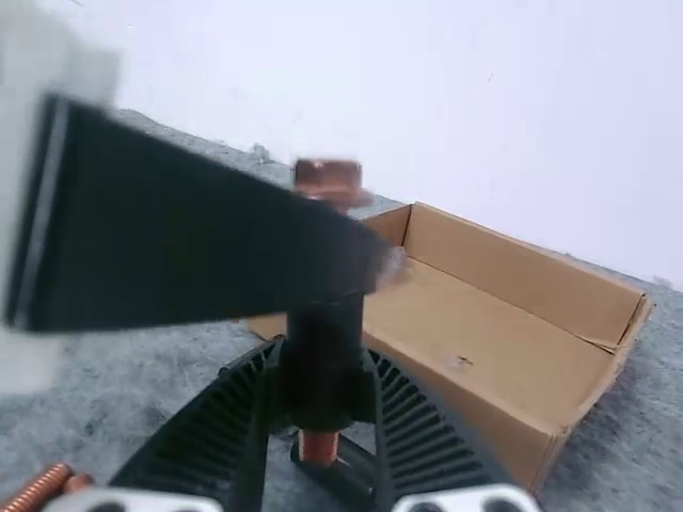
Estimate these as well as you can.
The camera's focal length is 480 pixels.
Q1. How far off is the spot at (599, 422) from whoever took this picture? In cm, please.
A1. 22.5

Q2. depth from camera for the spot at (256, 217)
In cm, please.
A2. 7.2

Q3. Is the camera closer to the spot at (496, 405) than to the spot at (213, 206)?
A3. No

Q4. Less than 30 cm between the lens and the spot at (272, 469)?
A4. Yes

Q5. How much distance separates the camera from the spot at (385, 484)? In cm, please.
A5. 7.8

Q6. In this image, is the spot at (136, 72) over 100 cm away from the camera?
A6. No

